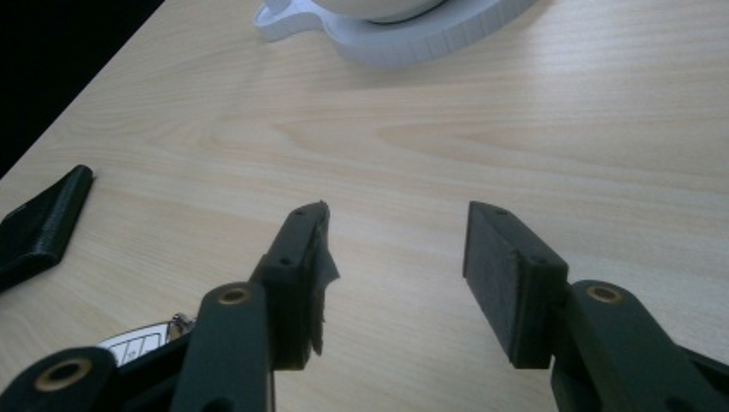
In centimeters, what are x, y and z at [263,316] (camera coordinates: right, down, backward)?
(-1.7, 1.8, -6.2)

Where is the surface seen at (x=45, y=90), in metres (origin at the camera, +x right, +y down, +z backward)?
(-0.485, -0.177, -0.566)

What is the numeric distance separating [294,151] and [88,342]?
167 mm

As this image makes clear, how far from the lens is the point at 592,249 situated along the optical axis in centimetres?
12.5

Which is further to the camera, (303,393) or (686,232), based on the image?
(303,393)

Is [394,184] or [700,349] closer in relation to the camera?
[700,349]

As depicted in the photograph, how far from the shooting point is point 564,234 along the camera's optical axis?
5.20 inches

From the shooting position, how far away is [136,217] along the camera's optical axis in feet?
0.898

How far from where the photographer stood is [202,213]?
23.9 centimetres

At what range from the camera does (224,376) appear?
50 millimetres

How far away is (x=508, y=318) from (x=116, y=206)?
1.038 ft

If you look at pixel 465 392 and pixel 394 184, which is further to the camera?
pixel 394 184

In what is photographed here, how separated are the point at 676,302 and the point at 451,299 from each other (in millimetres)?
66

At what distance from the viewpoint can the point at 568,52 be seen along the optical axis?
176 millimetres

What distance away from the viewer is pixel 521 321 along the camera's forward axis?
0.075 m

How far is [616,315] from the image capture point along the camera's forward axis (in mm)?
63

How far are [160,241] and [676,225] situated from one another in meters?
0.264

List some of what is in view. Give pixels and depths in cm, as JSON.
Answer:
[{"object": "fob", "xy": [138, 344], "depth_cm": 17.6}, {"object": "wallet", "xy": [42, 225], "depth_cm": 29.5}]
